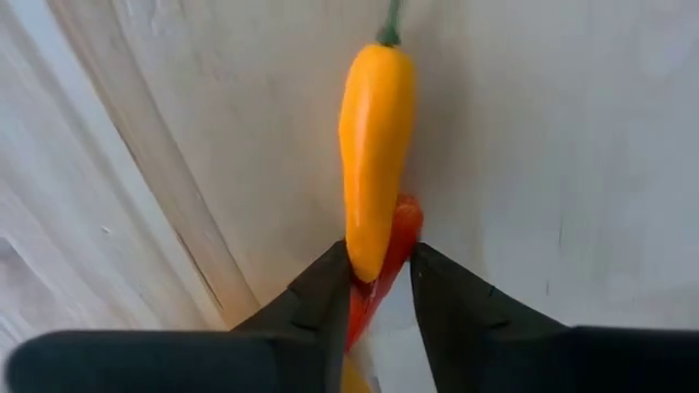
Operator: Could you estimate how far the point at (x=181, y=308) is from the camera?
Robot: roughly 4.5 in
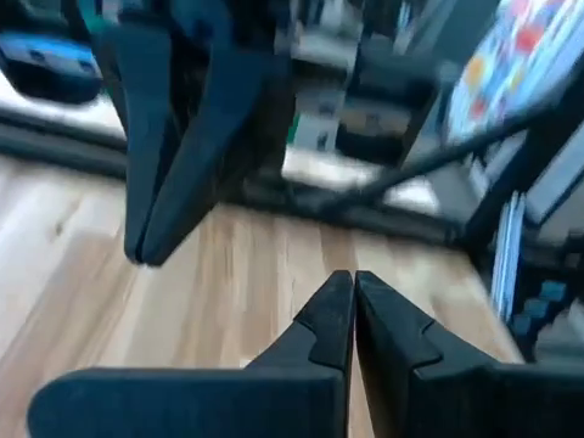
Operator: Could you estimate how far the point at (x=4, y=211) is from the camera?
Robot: roughly 15.1 in
